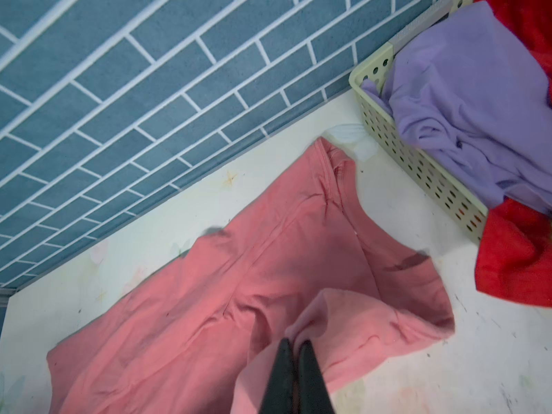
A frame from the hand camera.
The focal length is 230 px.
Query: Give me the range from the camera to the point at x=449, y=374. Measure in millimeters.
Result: The camera is 214 millimeters from the point at x=449, y=374.
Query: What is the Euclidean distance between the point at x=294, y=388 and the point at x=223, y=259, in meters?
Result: I get 0.317 meters.
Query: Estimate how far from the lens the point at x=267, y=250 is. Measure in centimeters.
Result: It's about 35.0 centimeters away.
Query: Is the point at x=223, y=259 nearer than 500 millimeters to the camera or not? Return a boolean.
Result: true
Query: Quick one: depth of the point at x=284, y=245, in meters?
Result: About 0.342 meters from the camera.
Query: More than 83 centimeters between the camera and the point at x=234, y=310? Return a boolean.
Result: false
